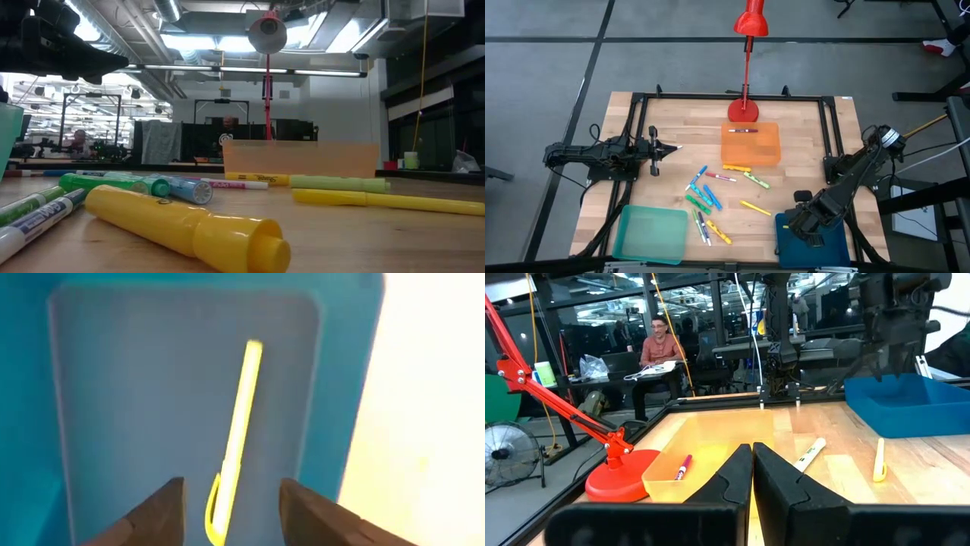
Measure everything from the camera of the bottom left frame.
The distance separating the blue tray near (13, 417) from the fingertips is 14.5 centimeters.
